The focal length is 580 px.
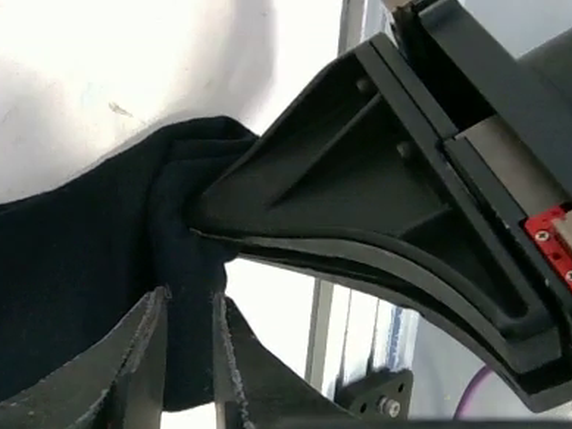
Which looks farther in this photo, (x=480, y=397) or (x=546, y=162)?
(x=480, y=397)

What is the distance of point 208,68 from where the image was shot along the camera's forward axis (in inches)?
8.35

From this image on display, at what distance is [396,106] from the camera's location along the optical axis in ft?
0.517

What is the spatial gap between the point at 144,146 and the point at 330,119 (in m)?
0.063

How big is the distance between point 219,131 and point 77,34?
67 mm

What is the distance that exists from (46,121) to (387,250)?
0.348ft

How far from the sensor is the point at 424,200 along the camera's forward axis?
153 millimetres

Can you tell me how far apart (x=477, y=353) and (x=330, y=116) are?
8.2 cm

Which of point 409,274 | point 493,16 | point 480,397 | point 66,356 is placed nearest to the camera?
point 409,274

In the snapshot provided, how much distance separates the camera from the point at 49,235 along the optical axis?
6.69 inches

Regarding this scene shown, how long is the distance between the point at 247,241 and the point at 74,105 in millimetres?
69

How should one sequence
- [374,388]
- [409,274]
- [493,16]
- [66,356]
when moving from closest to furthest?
[409,274] → [66,356] → [374,388] → [493,16]

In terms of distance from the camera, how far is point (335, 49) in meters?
0.267

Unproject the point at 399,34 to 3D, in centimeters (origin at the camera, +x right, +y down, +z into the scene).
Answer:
(3.0, -4.8, 16.2)

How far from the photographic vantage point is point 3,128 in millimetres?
158

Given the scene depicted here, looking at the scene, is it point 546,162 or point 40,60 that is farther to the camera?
point 40,60

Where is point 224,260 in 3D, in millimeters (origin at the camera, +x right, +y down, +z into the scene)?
(-22, 17, 204)

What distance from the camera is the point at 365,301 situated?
1.070 ft

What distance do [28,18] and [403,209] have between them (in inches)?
4.61

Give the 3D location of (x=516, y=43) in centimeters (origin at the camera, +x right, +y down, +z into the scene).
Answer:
(15.2, -11.4, 40.9)

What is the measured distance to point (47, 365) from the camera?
173mm

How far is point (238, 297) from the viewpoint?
0.814ft

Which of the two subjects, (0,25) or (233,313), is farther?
(0,25)
